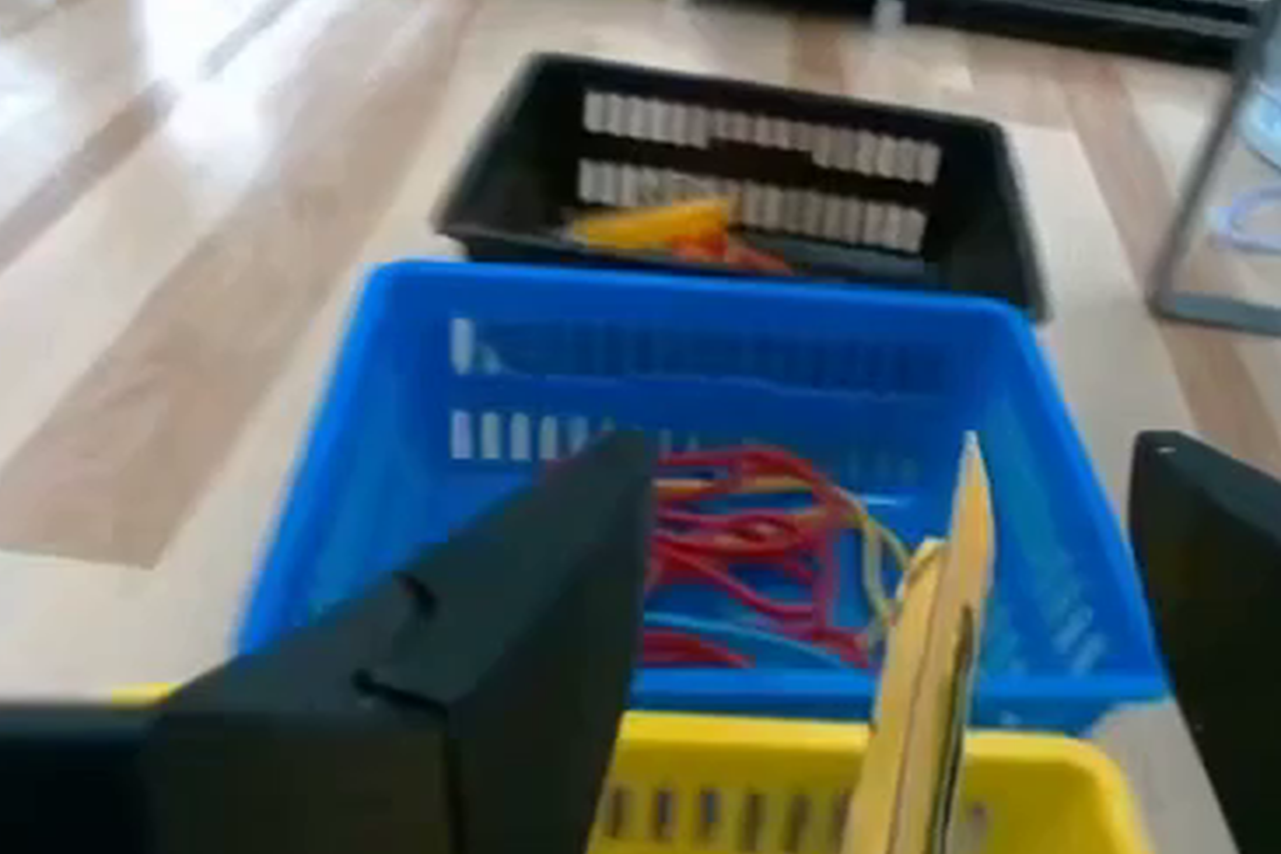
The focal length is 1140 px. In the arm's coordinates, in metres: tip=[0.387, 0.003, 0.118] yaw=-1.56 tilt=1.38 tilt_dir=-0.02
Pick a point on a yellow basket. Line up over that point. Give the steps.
Yellow basket: at (726, 785)
Going straight down, the gripper lands: below the image
Offset right in the image: about -0.008 m
Offset up in the image: about 0.021 m
Image right, in the arm's axes = (cos(yaw), sin(yaw)) = (cos(-1.56), sin(-1.56)) = (0.011, -1.000)
Image up, in the arm's axes = (-sin(yaw), cos(yaw)) = (1.000, 0.011)
Move = offset right * image right + offset up * image up = -0.008 * (0.011, -1.000) + 0.021 * (1.000, 0.011) = (0.021, 0.008) m
Goal = tip + move = (0.387, 0.003) + (0.021, 0.008) = (0.408, 0.011) m
Distance to move = sqrt(0.021^2 + 0.008^2) = 0.022 m
Already lined up (within 0.02 m)? 0.022 >= 0.02, so no
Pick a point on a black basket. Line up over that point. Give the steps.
Black basket: at (873, 187)
Going straight down, the gripper lands: below the image
Offset right in the image: about 0.034 m
Offset up in the image: about 0.258 m
Image right, in the arm's axes = (cos(yaw), sin(yaw)) = (cos(-1.56), sin(-1.56)) = (0.011, -1.000)
Image up, in the arm's axes = (-sin(yaw), cos(yaw)) = (1.000, 0.011)
Move = offset right * image right + offset up * image up = 0.034 * (0.011, -1.000) + 0.258 * (1.000, 0.011) = (0.258, -0.031) m
Goal = tip + move = (0.387, 0.003) + (0.258, -0.031) = (0.645, -0.028) m
Distance to move = sqrt(0.258^2 + (-0.031)^2) = 0.260 m
Already lined up (within 0.02 m)? 0.260 >= 0.02, so no
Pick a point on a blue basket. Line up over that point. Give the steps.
Blue basket: at (509, 362)
Going straight down, the gripper lands: below the image
Offset right in the image: about -0.063 m
Offset up in the image: about 0.137 m
Image right, in the arm's axes = (cos(yaw), sin(yaw)) = (cos(-1.56), sin(-1.56)) = (0.011, -1.000)
Image up, in the arm's axes = (-sin(yaw), cos(yaw)) = (1.000, 0.011)
Move = offset right * image right + offset up * image up = -0.063 * (0.011, -1.000) + 0.137 * (1.000, 0.011) = (0.136, 0.065) m
Goal = tip + move = (0.387, 0.003) + (0.136, 0.065) = (0.523, 0.068) m
Distance to move = sqrt(0.136^2 + 0.065^2) = 0.151 m
Already lined up (within 0.02 m)? 0.151 >= 0.02, so no
